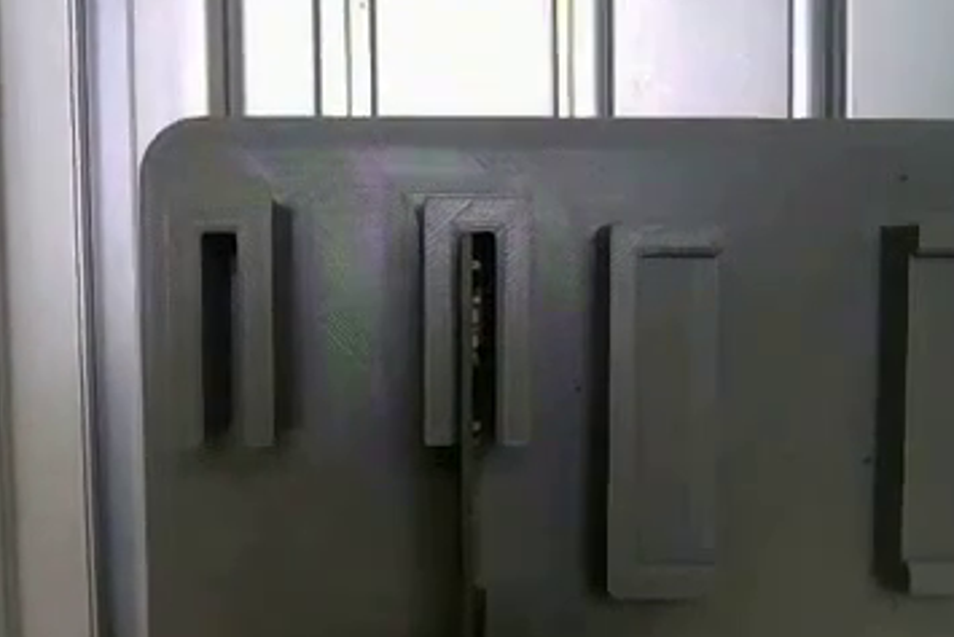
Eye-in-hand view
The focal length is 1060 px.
required jaw opening for the grey slot block at (x=662, y=474): 1.7 cm
length of the grey slot block at (x=662, y=474): 5.7 cm
the grey fixture plate distance from viewpoint: 17.1 cm
3D dist the grey slot block at (x=662, y=474) to the grey fixture plate at (x=302, y=555): 5.9 cm
